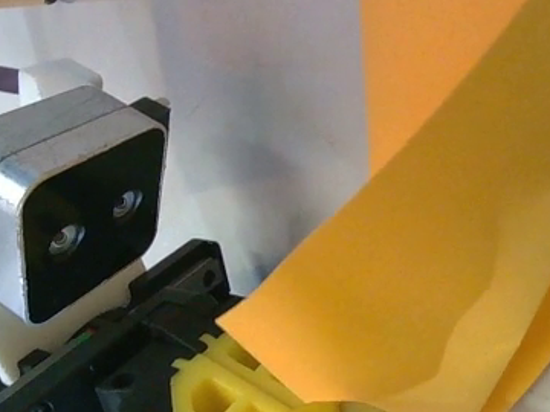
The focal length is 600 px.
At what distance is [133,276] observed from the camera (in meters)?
0.19

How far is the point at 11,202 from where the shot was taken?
0.12m

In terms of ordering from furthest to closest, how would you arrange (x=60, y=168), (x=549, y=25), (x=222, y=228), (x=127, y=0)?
(x=127, y=0), (x=222, y=228), (x=60, y=168), (x=549, y=25)

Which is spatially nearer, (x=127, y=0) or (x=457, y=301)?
(x=457, y=301)

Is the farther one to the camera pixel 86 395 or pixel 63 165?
pixel 86 395

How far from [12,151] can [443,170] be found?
0.274 feet

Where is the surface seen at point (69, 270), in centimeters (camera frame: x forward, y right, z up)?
(14.1, -4.6, -1.5)

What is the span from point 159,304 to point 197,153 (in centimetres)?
9.6

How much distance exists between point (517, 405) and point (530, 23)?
6.9cm

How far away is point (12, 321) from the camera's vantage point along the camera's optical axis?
0.16 m

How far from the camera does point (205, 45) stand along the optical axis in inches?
8.58

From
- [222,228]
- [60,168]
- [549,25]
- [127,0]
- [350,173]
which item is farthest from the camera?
[127,0]

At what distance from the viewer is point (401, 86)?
0.387 ft

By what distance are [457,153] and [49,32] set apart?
59.0 cm

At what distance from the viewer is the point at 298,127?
0.543 ft

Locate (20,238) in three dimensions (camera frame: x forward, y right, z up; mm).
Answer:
(124, -50, -7)

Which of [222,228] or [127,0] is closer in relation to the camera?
[222,228]

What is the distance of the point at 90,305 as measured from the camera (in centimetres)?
18.0

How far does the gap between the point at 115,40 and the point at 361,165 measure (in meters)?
0.25

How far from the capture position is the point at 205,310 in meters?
0.17

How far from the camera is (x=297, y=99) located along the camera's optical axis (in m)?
0.16

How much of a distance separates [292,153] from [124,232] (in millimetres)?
52

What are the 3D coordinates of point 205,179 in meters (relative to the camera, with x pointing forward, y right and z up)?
(0.257, -0.029, 0.011)
